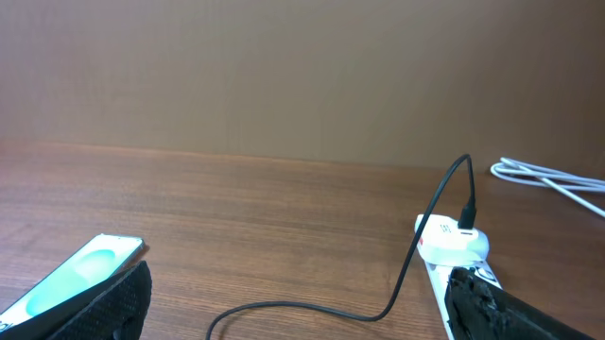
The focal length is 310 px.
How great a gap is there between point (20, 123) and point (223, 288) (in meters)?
0.697

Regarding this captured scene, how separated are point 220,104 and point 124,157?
9.12 inches

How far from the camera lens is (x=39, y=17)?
583 mm

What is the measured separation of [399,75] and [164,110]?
0.475m

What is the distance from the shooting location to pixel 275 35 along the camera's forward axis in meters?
0.553

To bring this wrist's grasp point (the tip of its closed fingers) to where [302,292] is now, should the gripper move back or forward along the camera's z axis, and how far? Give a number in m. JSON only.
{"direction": "forward", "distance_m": 0.233}

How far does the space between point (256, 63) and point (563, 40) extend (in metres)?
0.529

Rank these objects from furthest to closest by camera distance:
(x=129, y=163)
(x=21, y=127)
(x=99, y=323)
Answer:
(x=21, y=127), (x=129, y=163), (x=99, y=323)

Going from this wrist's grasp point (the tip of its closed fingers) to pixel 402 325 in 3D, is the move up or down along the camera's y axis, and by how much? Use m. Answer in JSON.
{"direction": "down", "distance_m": 0.116}

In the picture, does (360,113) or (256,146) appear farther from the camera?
(256,146)

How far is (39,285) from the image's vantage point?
1.033ft

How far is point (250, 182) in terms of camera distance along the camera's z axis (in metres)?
0.548

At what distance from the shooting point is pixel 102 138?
0.681 m

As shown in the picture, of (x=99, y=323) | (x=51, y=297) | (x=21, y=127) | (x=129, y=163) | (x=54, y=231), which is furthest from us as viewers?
(x=21, y=127)

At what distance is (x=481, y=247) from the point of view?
32.8cm

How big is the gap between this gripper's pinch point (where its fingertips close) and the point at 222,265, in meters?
0.291

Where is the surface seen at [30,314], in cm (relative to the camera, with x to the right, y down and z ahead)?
(-25.2, 13.6, 28.5)

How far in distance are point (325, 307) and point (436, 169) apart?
0.427 meters

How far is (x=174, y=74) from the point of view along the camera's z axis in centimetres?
60.2

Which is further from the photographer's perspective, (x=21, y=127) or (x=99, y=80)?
(x=21, y=127)

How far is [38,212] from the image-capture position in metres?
0.443

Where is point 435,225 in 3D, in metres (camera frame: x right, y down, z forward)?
(0.154, 0.064, 0.347)

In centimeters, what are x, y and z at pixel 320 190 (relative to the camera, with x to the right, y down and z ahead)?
(3.7, 3.6, 53.1)

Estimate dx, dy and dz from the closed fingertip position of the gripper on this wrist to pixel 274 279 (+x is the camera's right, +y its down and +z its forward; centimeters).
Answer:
(-2.8, 8.8, 24.9)

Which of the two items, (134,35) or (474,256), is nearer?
(474,256)

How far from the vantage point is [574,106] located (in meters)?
0.552

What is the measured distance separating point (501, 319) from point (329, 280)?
288 mm
